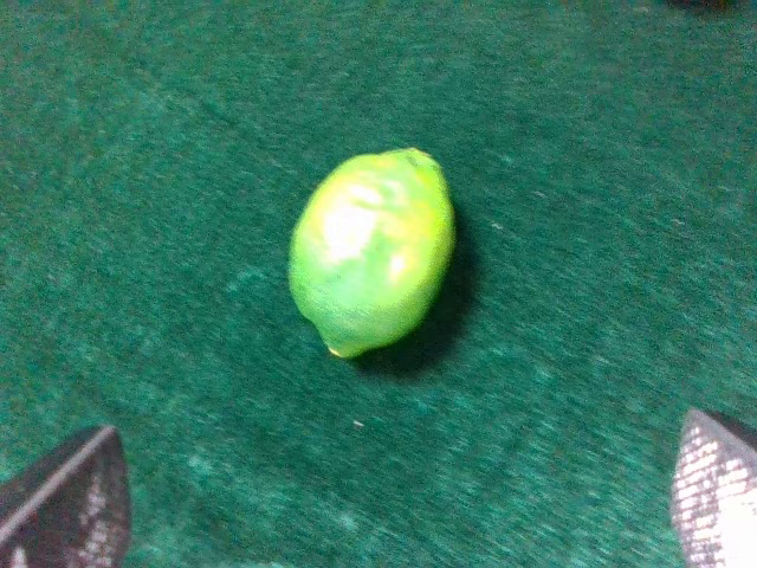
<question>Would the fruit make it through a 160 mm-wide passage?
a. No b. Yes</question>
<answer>b</answer>
